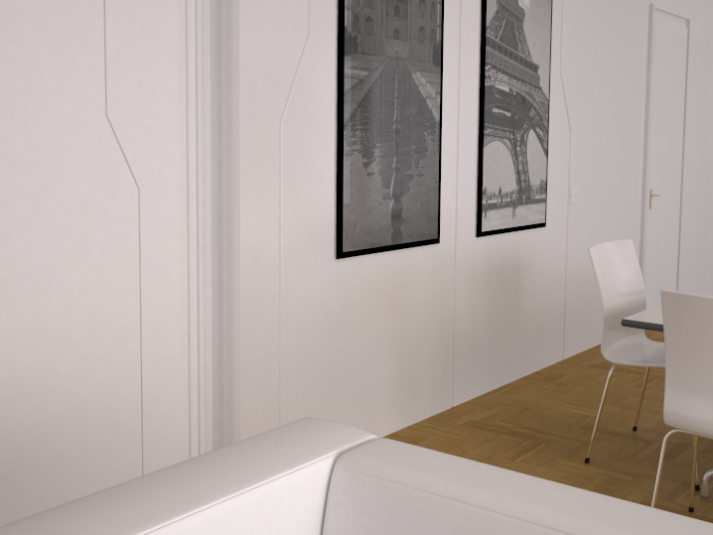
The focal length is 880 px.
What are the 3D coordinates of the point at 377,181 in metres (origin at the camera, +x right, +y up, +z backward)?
(0.10, 0.39, -3.92)

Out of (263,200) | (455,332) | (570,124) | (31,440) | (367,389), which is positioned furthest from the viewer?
(570,124)

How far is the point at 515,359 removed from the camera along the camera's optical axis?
5124mm

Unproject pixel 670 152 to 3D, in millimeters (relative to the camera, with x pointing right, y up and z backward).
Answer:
(2610, 955, -7197)

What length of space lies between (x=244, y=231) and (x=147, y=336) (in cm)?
52

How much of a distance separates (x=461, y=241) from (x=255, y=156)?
5.04 feet

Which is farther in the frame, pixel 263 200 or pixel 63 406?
pixel 263 200

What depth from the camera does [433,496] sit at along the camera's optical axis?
140 centimetres

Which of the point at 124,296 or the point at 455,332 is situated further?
the point at 455,332

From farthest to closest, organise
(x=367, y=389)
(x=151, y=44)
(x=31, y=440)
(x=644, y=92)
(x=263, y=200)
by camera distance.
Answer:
1. (x=644, y=92)
2. (x=367, y=389)
3. (x=263, y=200)
4. (x=151, y=44)
5. (x=31, y=440)

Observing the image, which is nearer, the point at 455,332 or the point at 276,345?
the point at 276,345

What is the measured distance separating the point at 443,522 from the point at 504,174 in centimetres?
359

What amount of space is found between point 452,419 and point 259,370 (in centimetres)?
133

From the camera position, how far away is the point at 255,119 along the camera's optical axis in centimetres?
333

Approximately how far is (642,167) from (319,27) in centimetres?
405

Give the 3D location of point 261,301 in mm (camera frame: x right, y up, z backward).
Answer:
(-369, -130, -3455)

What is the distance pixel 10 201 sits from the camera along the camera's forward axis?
2782mm

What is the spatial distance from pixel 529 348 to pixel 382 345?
147cm

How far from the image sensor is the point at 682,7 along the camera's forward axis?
283 inches

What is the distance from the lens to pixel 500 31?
4614 millimetres

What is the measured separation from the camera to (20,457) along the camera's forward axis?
291 cm

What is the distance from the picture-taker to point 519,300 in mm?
5093

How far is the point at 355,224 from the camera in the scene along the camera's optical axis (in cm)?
383
